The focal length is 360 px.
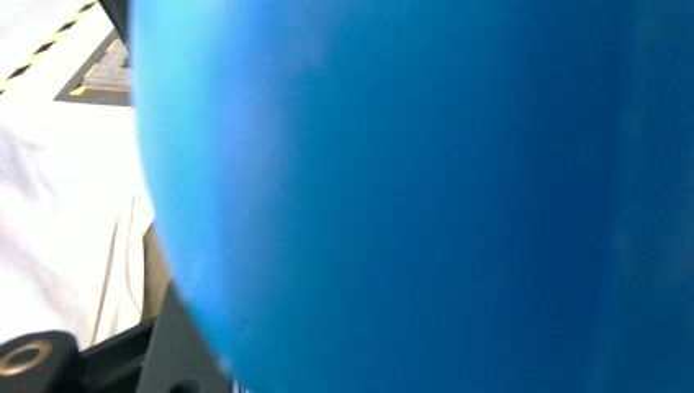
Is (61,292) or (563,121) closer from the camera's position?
(563,121)

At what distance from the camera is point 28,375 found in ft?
0.17

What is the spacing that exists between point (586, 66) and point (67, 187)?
44.2 centimetres

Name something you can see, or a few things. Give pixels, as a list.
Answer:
- blue bottle (424, 197)

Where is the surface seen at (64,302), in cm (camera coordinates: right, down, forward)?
(-24.5, 9.2, 30.6)

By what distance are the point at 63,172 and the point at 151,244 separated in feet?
0.37

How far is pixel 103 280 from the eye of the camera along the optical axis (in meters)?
0.35

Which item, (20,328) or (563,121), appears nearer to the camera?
(563,121)

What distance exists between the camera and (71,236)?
332 millimetres

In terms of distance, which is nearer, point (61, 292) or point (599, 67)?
point (599, 67)

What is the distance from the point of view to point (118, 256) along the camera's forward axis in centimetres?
36.0

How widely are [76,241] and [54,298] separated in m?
0.06

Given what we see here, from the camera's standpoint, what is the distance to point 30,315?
11.05 inches

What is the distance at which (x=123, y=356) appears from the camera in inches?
2.61

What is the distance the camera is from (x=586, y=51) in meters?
0.05

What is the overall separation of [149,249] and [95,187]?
0.284ft

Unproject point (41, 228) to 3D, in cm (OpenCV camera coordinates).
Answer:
(-27.4, 2.9, 31.8)

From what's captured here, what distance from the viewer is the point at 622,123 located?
4.6cm
